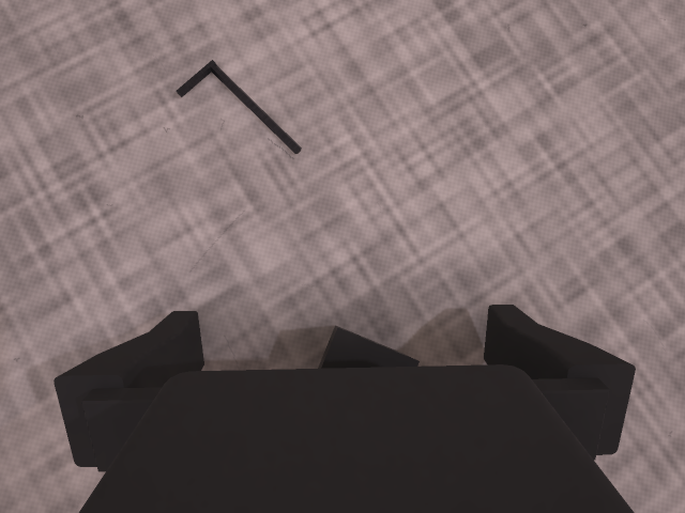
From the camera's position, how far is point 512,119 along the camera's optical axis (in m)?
0.18

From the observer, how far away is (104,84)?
17.4 centimetres

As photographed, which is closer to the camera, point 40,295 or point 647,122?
point 40,295

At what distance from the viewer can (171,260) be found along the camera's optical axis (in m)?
0.17

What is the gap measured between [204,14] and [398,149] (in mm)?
102

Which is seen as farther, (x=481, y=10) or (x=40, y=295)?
(x=481, y=10)

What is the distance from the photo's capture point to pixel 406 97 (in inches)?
7.04

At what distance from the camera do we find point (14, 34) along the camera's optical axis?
175mm

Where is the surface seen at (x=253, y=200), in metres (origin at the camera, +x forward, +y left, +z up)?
(0.170, 0.036, 0.023)

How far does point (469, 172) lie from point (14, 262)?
18.4 centimetres

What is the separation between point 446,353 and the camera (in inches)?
6.48

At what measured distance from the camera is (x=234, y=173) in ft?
0.56

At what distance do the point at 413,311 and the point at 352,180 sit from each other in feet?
0.19

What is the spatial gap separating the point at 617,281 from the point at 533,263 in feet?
0.12

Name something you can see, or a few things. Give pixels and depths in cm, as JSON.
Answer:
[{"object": "hex key", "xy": [242, 97], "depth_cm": 17.2}]

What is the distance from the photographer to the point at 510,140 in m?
0.18

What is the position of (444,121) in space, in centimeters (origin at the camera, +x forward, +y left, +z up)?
(17.8, -4.3, 5.8)
